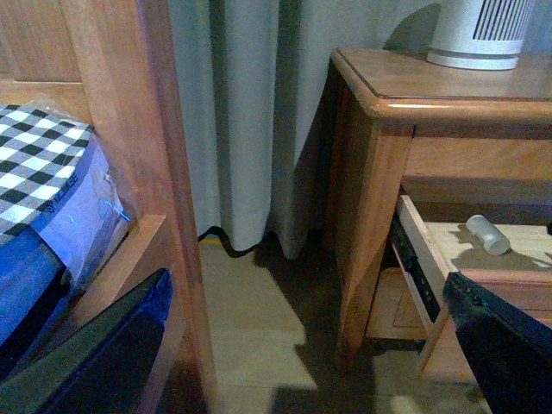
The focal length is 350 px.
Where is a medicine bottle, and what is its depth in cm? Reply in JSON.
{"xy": [489, 234], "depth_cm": 38.9}
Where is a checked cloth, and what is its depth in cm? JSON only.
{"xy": [34, 165], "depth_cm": 23.8}
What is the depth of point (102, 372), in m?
0.069
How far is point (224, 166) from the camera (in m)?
0.819
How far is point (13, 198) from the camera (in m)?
0.212
